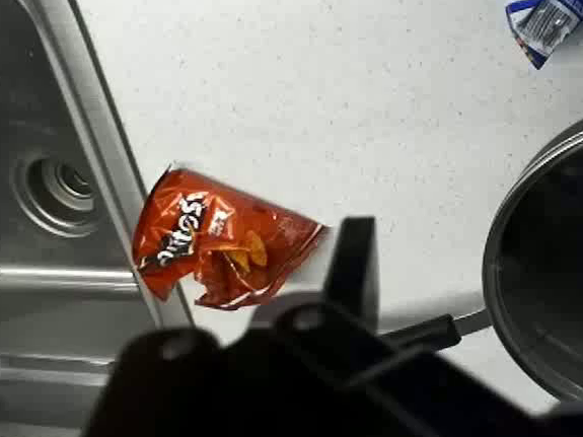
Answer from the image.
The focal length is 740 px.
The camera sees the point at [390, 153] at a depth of 575mm.
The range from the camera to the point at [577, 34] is 469mm.
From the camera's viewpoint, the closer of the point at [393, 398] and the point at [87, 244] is the point at [393, 398].
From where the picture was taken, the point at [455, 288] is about 626mm away.
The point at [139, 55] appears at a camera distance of 611mm.
